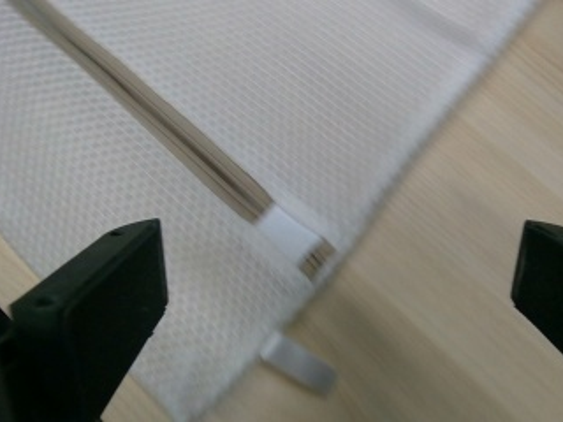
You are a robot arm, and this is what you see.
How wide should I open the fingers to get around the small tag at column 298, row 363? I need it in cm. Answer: 1.3 cm.
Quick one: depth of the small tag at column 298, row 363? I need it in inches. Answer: 5.8 in.
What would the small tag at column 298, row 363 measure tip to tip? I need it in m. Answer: 0.030 m.
